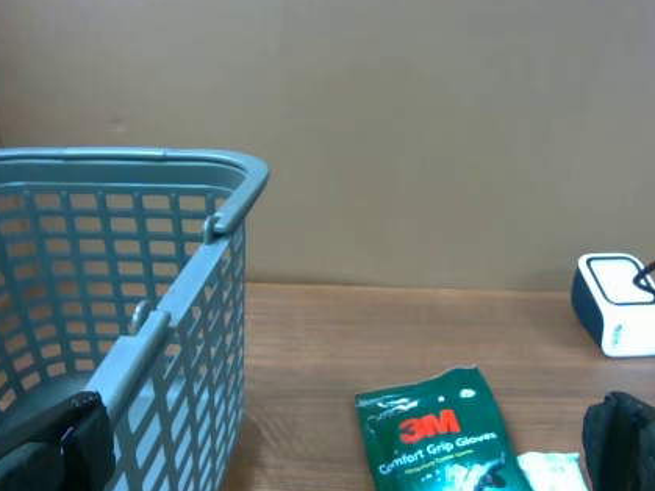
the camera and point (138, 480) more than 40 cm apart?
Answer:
no
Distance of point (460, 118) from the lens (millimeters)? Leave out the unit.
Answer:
660
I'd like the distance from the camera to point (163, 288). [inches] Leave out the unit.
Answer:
20.5
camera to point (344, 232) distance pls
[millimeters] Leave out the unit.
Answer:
755
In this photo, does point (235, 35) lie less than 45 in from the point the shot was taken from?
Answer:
yes
